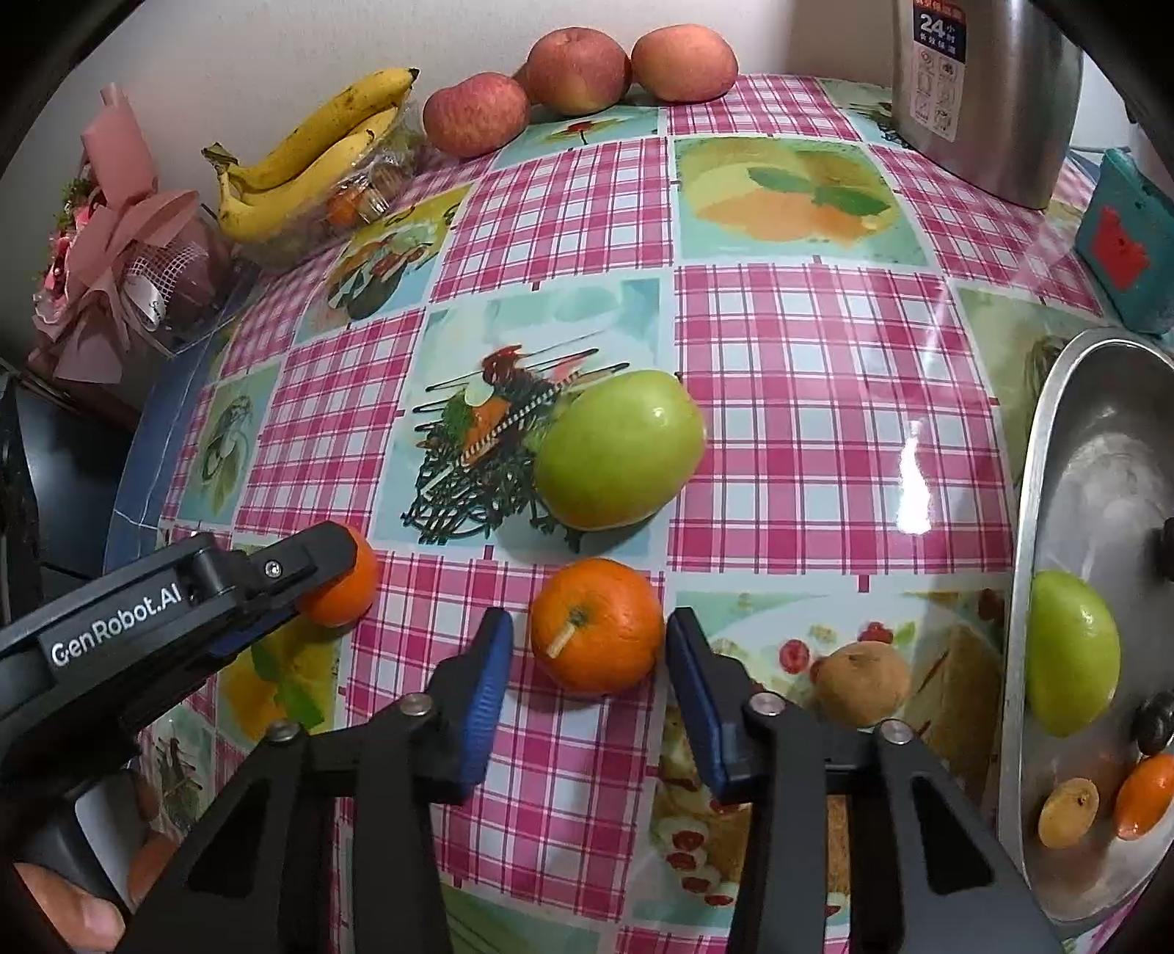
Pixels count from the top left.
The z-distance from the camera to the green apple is 11.3 cm.
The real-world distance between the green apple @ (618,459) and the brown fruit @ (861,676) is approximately 8.5 cm.
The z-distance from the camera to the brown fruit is 9.2 cm.
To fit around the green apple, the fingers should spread 5.0 cm.
